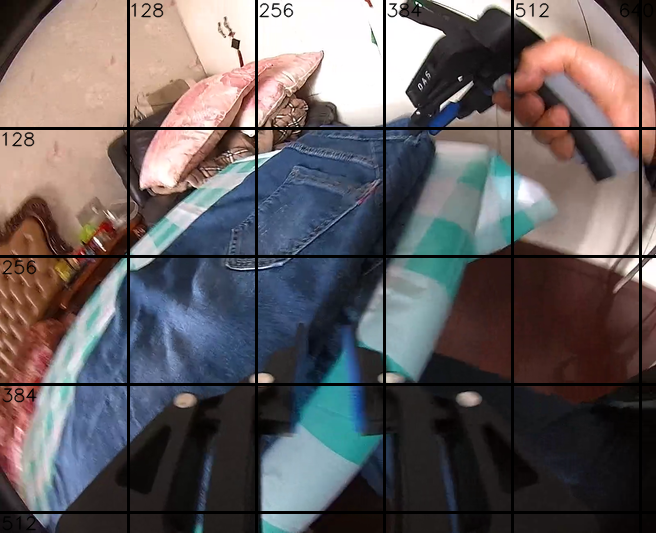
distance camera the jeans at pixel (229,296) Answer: about 17.7 cm
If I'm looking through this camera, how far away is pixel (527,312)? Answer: about 68.2 cm
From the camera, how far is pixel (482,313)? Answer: about 75.6 cm
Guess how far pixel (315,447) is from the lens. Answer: about 9.8 cm
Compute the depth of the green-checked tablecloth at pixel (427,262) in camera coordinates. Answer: about 15.4 cm
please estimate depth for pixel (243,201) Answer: about 27.7 cm
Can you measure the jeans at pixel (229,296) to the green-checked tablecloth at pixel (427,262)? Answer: about 14.0 cm
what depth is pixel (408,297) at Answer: about 14.1 cm
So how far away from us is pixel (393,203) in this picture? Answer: about 19.1 cm
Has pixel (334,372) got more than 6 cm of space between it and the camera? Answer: yes
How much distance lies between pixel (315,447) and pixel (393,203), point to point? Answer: about 17.5 cm
